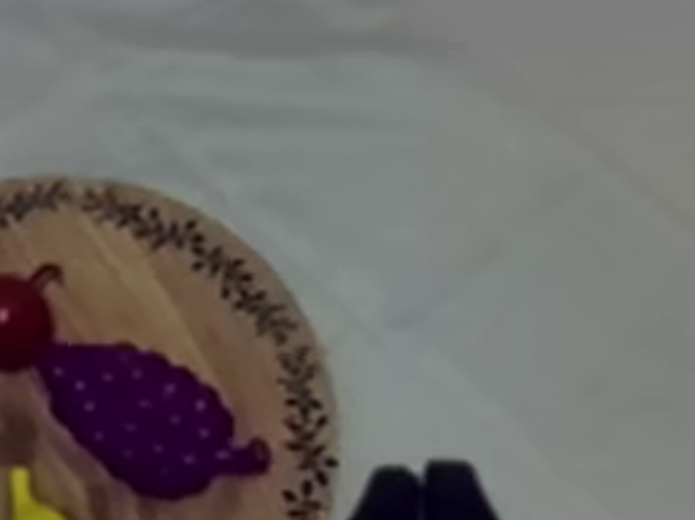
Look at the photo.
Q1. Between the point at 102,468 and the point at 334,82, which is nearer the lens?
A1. point at 102,468

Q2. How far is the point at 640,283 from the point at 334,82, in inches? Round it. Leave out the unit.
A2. 9

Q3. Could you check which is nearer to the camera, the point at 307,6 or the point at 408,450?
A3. point at 408,450

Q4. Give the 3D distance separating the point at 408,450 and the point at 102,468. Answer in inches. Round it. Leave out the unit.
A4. 6

